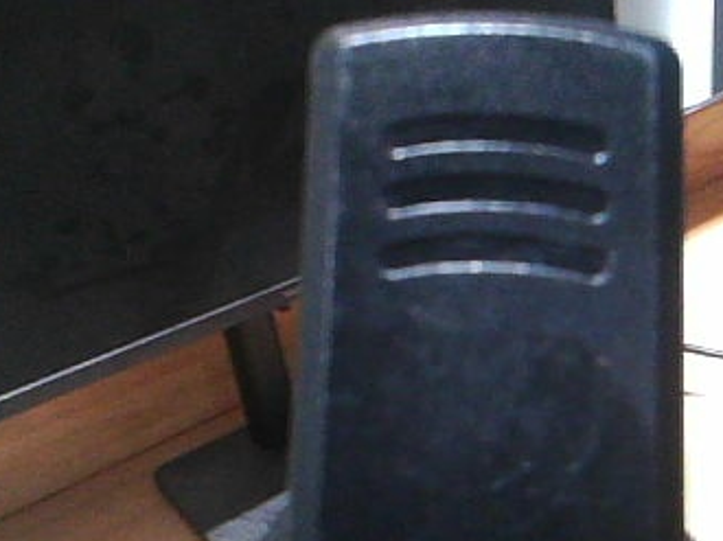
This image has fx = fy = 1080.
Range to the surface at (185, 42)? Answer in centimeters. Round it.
about 56 centimetres
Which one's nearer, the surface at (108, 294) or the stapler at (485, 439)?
the stapler at (485, 439)
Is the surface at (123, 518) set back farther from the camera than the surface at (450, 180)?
yes
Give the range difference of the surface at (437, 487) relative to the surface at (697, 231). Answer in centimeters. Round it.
about -89 centimetres
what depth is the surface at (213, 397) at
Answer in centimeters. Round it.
about 82 centimetres
